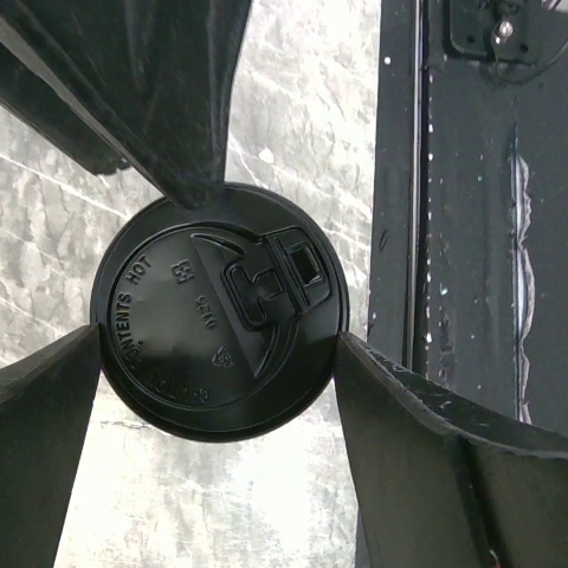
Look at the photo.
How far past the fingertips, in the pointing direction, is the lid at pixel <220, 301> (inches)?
0.4 in.
